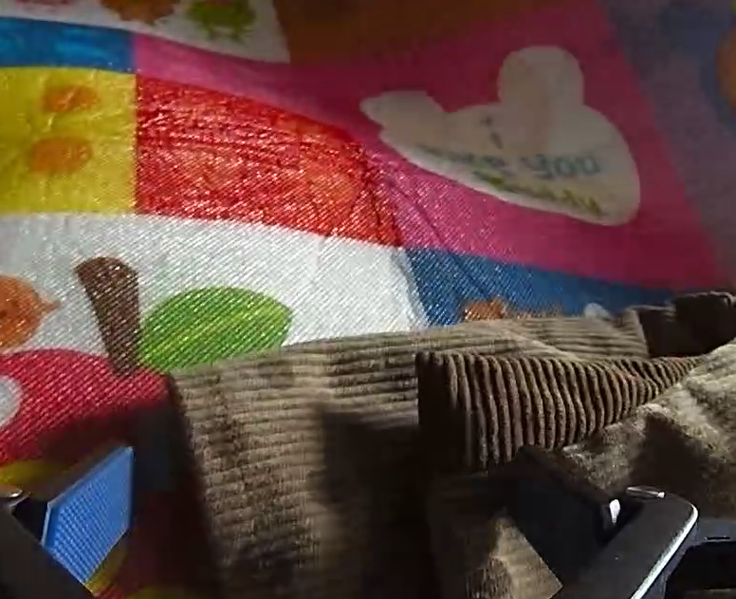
Operator: Estimate the depth separation of the spot at pixel (349, 155) relative to the spot at pixel (162, 378).
A: 11.2 cm
B: 7.0 cm
Robot: A
Operator: The spot at pixel (67, 526) is how far from the camera?
A: 19.3 cm
B: 9.7 cm
C: 38.2 cm
D: 75.6 cm
Robot: B
Operator: The spot at pixel (149, 146): how much farther than the spot at pixel (211, 411)?
A: 13.5 cm
B: 8.2 cm
C: 22.1 cm
D: 5.0 cm
Robot: B
Operator: Give me the range from the camera to the spot at pixel (278, 454).
A: 9.7 cm
B: 15.3 cm
Robot: B
Operator: how far is the spot at pixel (278, 454) from the spot at pixel (211, 411) in real life
In cm, please.
Robot: 1.8 cm
Operator: Along the viewing direction, how far away is the spot at pixel (729, 254)?
A: 58.5 cm
B: 33.8 cm
Robot: B
Operator: What is the distance between the spot at pixel (149, 146) and the spot at pixel (729, 254), measured point to point?
A: 28.7 cm
B: 46.3 cm
Robot: A
